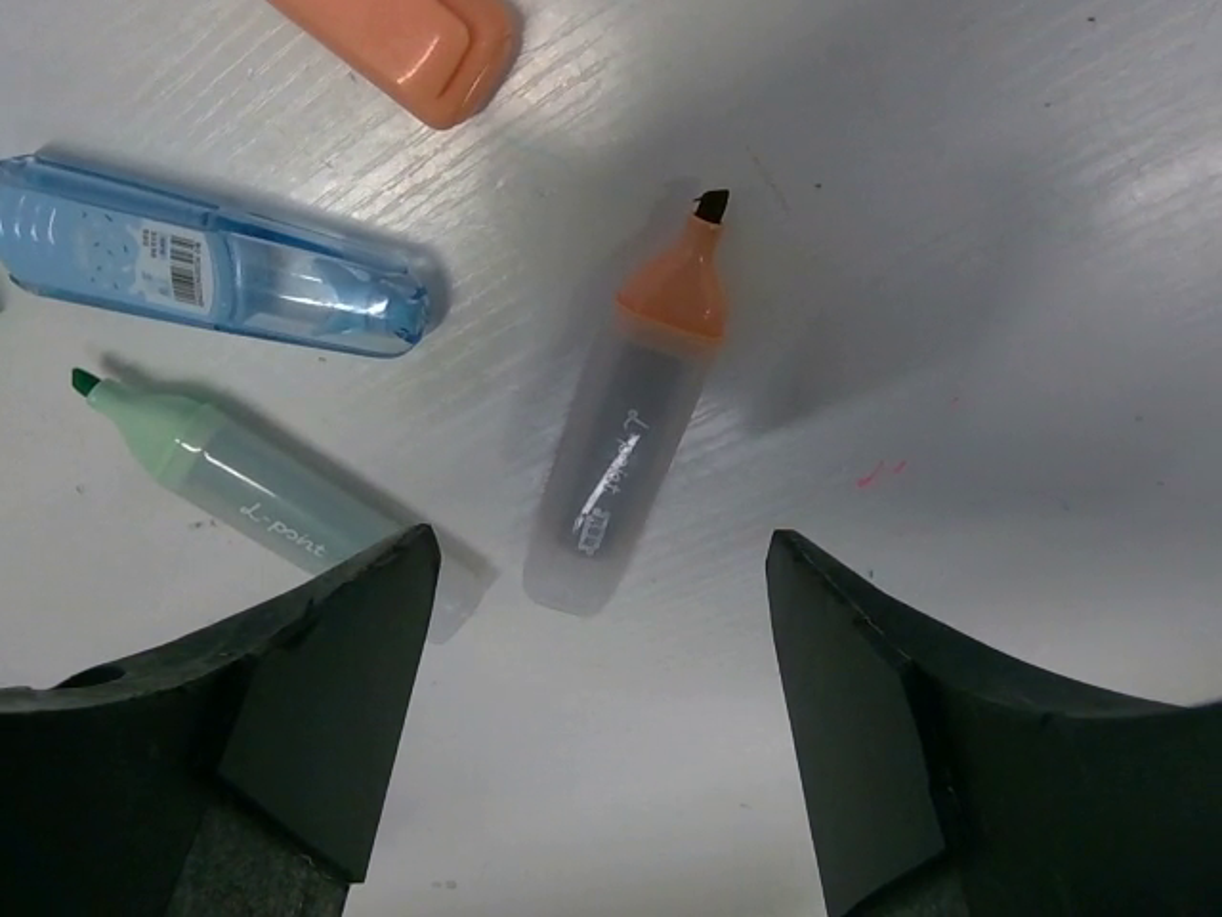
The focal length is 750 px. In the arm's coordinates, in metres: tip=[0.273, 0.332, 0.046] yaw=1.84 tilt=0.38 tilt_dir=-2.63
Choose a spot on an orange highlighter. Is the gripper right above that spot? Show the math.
Orange highlighter: at (642, 383)
Going straight down, the gripper lands at: (615, 477)
Offset right in the picture: about 0.007 m
Offset up in the picture: about 0.025 m
Picture right, in the arm's axes = (cos(yaw), sin(yaw)) = (cos(1.84), sin(1.84)) = (-0.266, 0.964)
Picture up, in the arm's axes = (-sin(yaw), cos(yaw)) = (-0.964, -0.266)
Move = offset right * picture right + offset up * picture up = 0.007 * (-0.266, 0.964) + 0.025 * (-0.964, -0.266) = (-0.026, 0.000) m
Goal = tip + move = (0.273, 0.332) + (-0.026, 0.000) = (0.247, 0.332) m
Length of the move = sqrt((-0.026)^2 + 0.000^2) = 0.026 m
Lined up (within 0.02 m)? 0.026 >= 0.02, so no
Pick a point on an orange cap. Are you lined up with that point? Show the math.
Orange cap: at (676, 295)
Going straight down, the gripper lands at: (615, 477)
Offset right in the picture: about 0.013 m
Offset up in the picture: about 0.045 m
Picture right, in the arm's axes = (cos(yaw), sin(yaw)) = (cos(1.84), sin(1.84)) = (-0.266, 0.964)
Picture up, in the arm's axes = (-sin(yaw), cos(yaw)) = (-0.964, -0.266)
Move = offset right * picture right + offset up * picture up = 0.013 * (-0.266, 0.964) + 0.045 * (-0.964, -0.266) = (-0.047, 0.001) m
Goal = tip + move = (0.273, 0.332) + (-0.047, 0.001) = (0.226, 0.333) m
Length of the move = sqrt((-0.047)^2 + 0.001^2) = 0.047 m
Lined up (within 0.02 m)? 0.047 >= 0.02, so no
